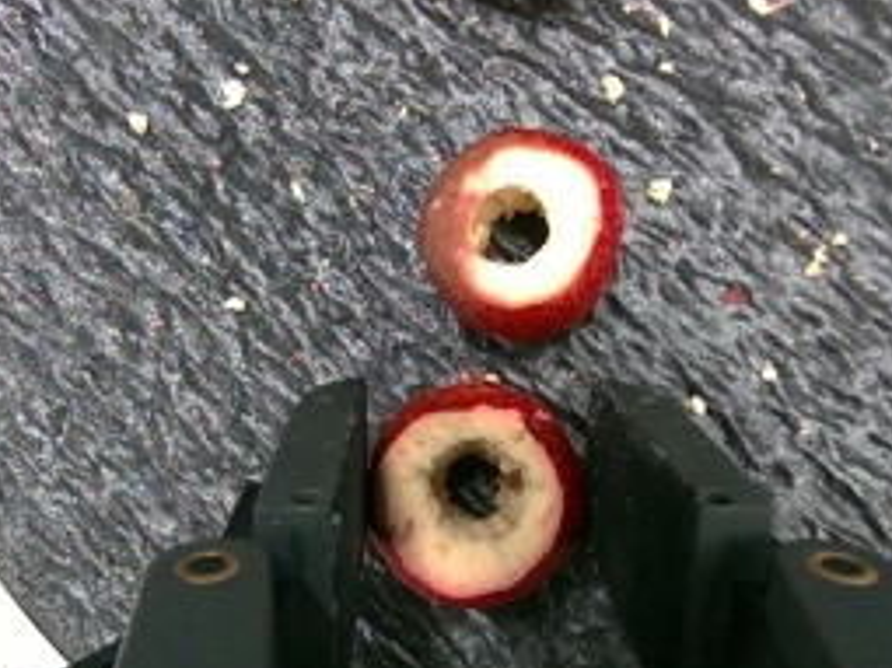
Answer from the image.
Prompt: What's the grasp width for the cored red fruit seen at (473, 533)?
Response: Approximately 23mm.

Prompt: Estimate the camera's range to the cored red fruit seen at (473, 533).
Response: Approximately 83mm.

